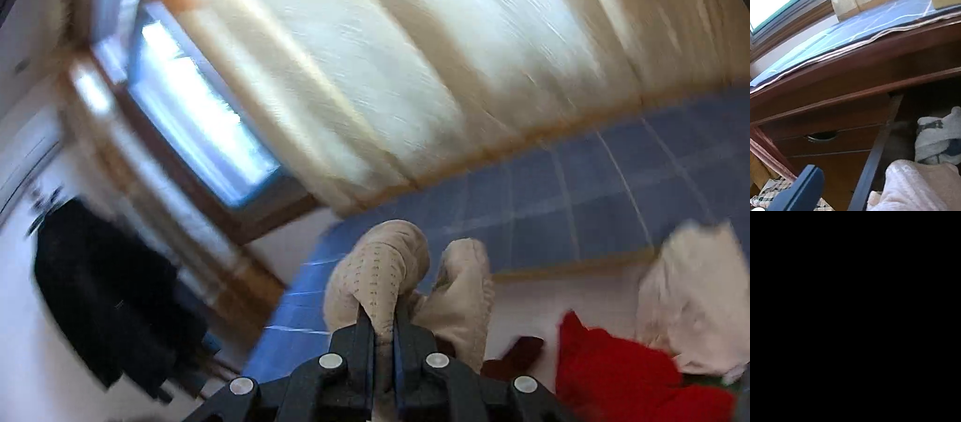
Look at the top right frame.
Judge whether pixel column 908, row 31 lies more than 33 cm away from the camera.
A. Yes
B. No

B.

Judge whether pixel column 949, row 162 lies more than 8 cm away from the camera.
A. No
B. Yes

B.

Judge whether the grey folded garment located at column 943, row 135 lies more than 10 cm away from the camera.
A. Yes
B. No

A.

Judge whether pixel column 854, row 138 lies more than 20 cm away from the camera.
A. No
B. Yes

B.

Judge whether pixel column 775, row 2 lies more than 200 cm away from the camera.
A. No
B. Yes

A.

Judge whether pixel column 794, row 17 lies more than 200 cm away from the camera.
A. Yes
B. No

B.

